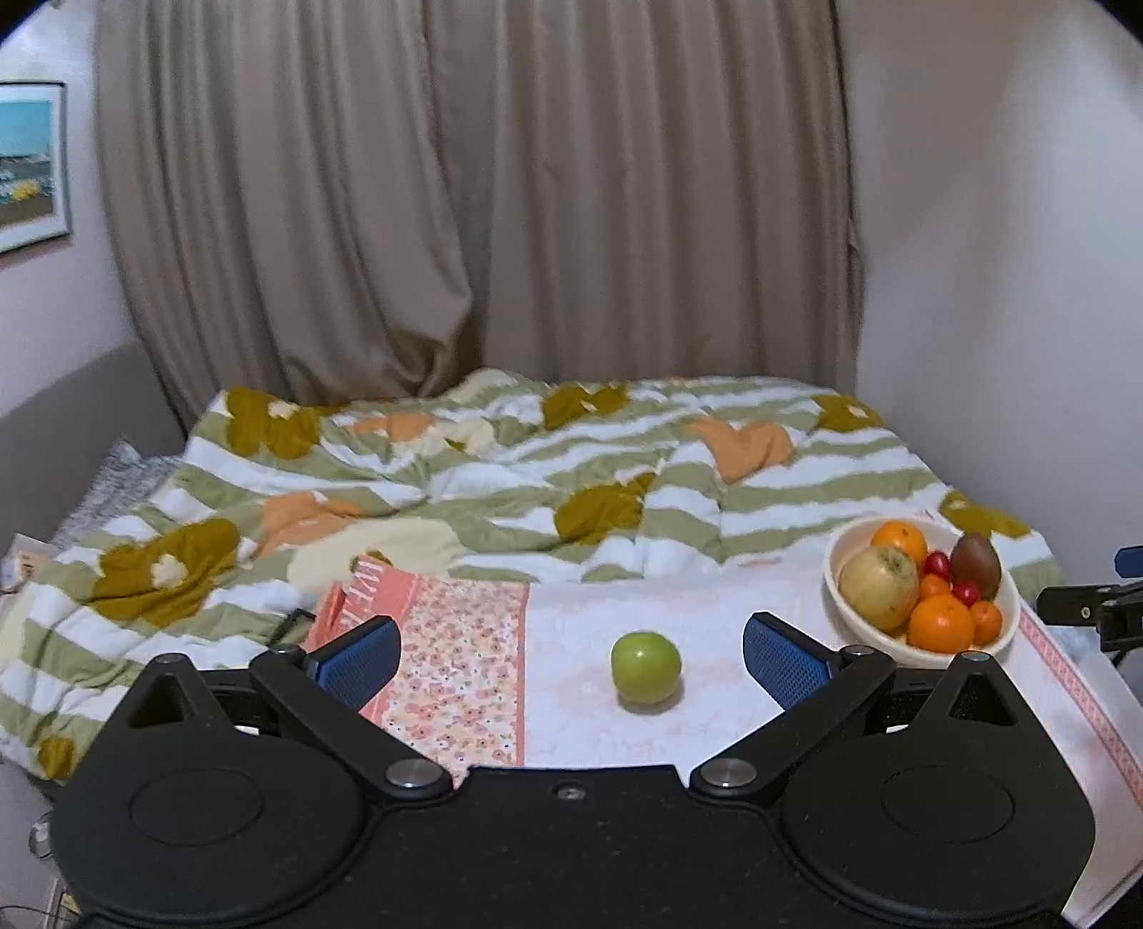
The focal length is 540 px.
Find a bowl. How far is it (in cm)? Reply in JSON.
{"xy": [855, 537], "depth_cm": 46.5}
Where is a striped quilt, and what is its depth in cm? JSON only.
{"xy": [501, 479], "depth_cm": 97.9}
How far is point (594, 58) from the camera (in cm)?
103.5
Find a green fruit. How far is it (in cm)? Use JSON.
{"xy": [644, 659], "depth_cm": 35.0}
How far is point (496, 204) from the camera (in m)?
1.22
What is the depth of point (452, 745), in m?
0.34
